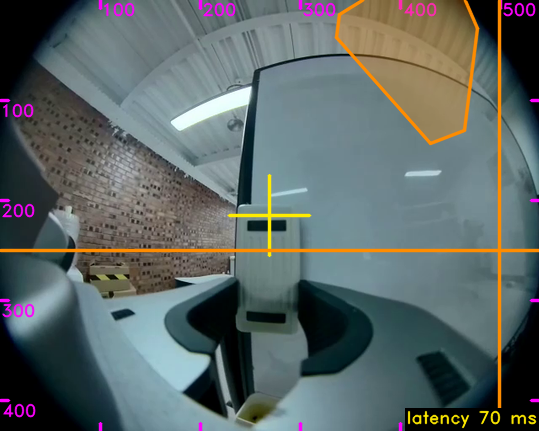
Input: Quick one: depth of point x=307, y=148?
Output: The camera is separated from point x=307, y=148 by 14.7 centimetres.
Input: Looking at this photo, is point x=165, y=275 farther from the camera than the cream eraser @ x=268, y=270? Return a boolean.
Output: true
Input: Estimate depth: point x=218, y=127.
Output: Along the camera's viewing axis, point x=218, y=127 is 174.7 centimetres out.
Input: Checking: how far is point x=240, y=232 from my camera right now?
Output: Point x=240, y=232 sits 9.4 centimetres from the camera.
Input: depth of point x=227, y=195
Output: The picture puts point x=227, y=195 at a depth of 362.6 centimetres.
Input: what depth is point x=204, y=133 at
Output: In this image, the depth of point x=204, y=133 is roughly 182.7 centimetres.
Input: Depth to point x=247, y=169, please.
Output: The camera is separated from point x=247, y=169 by 16.3 centimetres.
